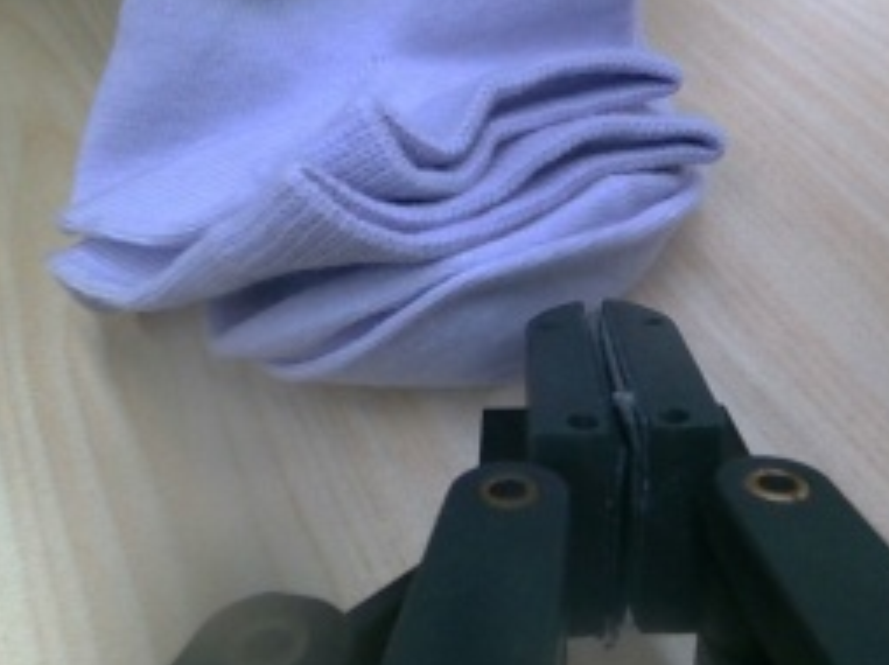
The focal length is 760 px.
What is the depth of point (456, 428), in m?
0.111
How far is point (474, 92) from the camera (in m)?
0.095
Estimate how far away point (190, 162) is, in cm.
9.6
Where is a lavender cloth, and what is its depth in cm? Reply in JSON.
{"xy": [390, 155], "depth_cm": 8.7}
